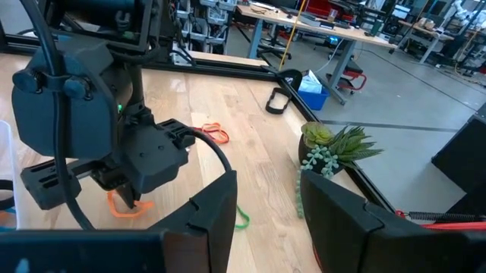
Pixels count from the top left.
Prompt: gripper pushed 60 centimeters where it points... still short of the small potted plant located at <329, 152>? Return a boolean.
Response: False

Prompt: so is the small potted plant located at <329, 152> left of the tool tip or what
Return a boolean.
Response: False

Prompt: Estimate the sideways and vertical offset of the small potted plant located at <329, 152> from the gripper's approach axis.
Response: 13.7 centimeters right, 11.6 centimeters down

